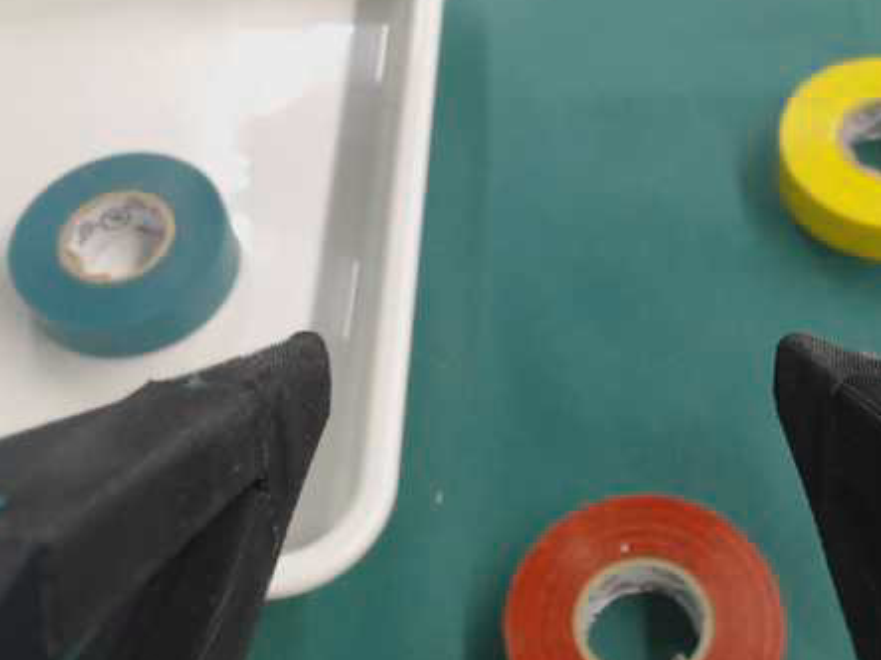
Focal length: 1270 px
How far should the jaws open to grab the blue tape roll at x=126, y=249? 68 mm wide.
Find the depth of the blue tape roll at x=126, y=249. That's 430 mm.
